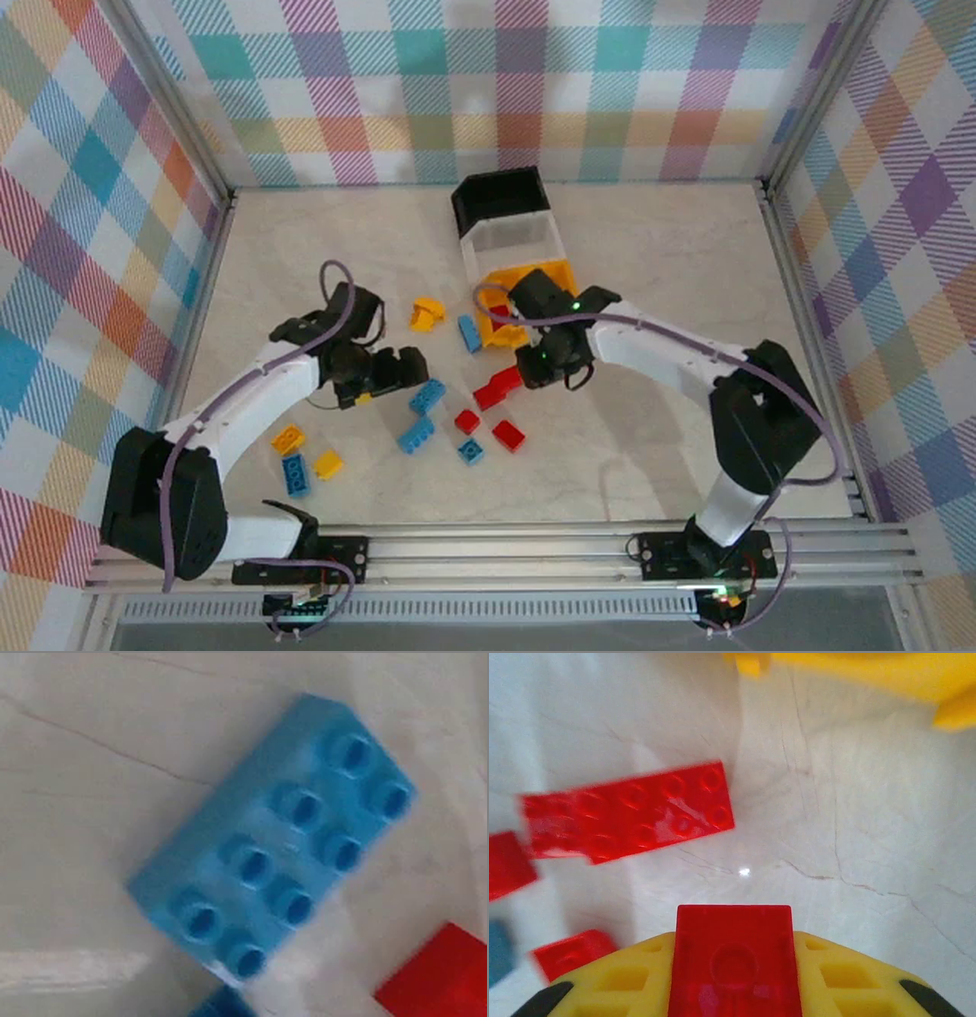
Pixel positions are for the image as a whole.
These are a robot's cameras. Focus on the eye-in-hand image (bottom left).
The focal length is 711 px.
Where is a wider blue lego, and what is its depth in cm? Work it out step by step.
Location: (276, 839)
Edge pixels: (181, 945), (370, 732)
Size in the image = √((370 - 181)² + (945 - 732)²) = 285 px
Real size ≈ 6.1 cm
Distance = focal length × real size / size in the image = 711 × 6.1 / 285 = 15.2 cm
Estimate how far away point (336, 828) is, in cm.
15.8
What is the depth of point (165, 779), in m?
0.163
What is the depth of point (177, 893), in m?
0.150
